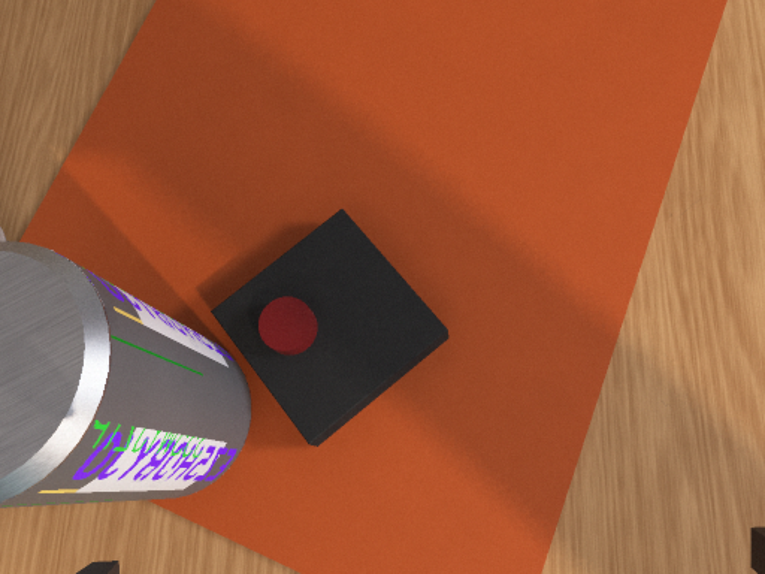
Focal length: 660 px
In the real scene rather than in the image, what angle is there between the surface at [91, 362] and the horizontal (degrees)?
44
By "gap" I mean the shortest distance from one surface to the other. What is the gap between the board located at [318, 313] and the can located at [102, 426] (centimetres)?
0.5
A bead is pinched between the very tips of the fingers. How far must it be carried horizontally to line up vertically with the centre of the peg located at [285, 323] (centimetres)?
9.4
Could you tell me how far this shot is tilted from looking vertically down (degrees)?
18
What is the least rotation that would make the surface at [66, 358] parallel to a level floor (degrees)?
0
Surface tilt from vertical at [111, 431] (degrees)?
0
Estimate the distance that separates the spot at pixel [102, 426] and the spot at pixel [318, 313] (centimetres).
11.3
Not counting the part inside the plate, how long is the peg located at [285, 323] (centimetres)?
0.9
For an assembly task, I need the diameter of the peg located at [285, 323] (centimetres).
2.2
